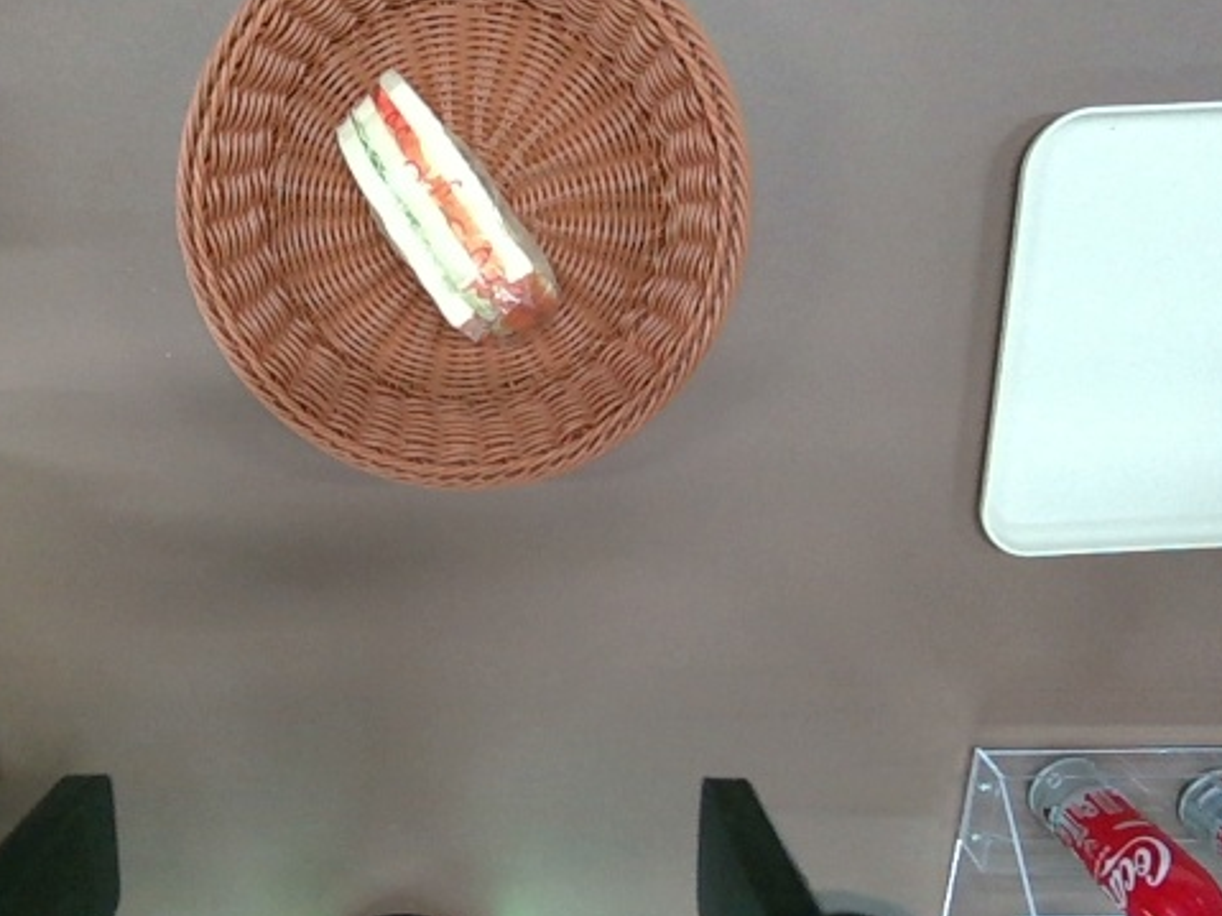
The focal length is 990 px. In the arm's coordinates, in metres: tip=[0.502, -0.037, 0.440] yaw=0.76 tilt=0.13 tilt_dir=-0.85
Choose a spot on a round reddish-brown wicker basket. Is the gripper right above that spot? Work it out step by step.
Round reddish-brown wicker basket: at (304, 310)
Where the gripper would land: (467, 350)
Error right in the image ≈ -0.092 m
Error up in the image ≈ 0.024 m
Image right, in the arm's axes = (cos(yaw), sin(yaw)) = (cos(0.76), sin(0.76)) = (0.725, 0.689)
Image up, in the arm's axes = (-sin(yaw), cos(yaw)) = (-0.689, 0.725)
Move = error right · image right + error up · image up = -0.092 · (0.725, 0.689) + 0.024 · (-0.689, 0.725) = (-0.083, -0.046) m
New position = tip + move = (0.502, -0.037) + (-0.083, -0.046) = (0.419, -0.083) m
Distance to move = √((-0.083)² + (-0.046)²) = 0.095 m
Lined up (within 0.02 m)? 0.095 ≥ 0.02, so no
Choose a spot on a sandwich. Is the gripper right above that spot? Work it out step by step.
Sandwich: at (445, 207)
Where the gripper would land: (467, 350)
Error right in the image ≈ -0.007 m
Error up in the image ≈ 0.083 m
Image right, in the arm's axes = (cos(yaw), sin(yaw)) = (cos(0.76), sin(0.76)) = (0.725, 0.689)
Image up, in the arm's axes = (-sin(yaw), cos(yaw)) = (-0.689, 0.725)
Move = error right · image right + error up · image up = -0.007 · (0.725, 0.689) + 0.083 · (-0.689, 0.725) = (-0.062, 0.055) m
New position = tip + move = (0.502, -0.037) + (-0.062, 0.055) = (0.440, 0.018) m
Distance to move = √((-0.062)² + 0.055²) = 0.083 m
Lined up (within 0.02 m)? 0.083 ≥ 0.02, so no
